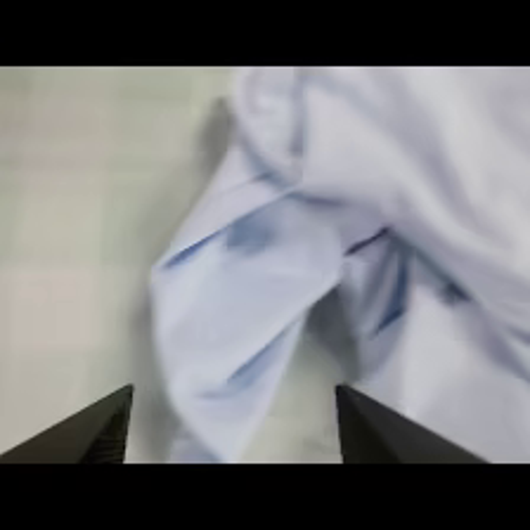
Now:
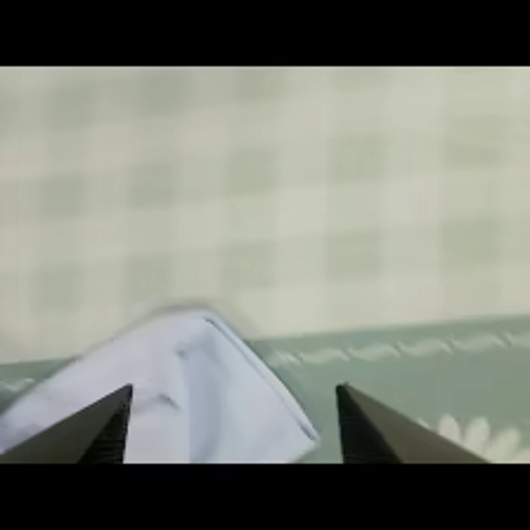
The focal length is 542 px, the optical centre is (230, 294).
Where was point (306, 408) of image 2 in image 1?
out of view
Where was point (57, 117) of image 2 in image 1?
out of view
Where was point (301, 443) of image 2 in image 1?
out of view
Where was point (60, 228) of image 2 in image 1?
out of view
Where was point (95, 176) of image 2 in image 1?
out of view
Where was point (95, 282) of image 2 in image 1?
out of view
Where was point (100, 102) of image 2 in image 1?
out of view
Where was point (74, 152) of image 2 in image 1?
out of view
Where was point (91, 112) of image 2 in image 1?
out of view
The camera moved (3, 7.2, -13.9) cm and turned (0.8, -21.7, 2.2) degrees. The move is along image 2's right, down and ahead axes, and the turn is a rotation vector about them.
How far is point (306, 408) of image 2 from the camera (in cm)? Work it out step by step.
In image 1: out of view, so can't triangulate
Depth by eye ≈ 41.3 cm
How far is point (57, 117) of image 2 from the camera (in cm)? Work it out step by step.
In image 1: out of view, so can't triangulate
Depth by eye ≈ 48.9 cm
